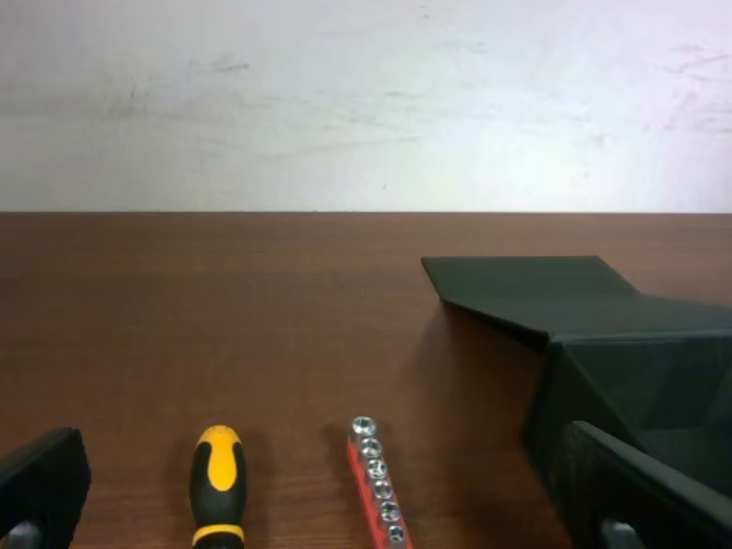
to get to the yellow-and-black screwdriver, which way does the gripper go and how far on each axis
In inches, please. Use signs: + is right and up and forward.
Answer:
[-2.2, -5.4, +4.2]
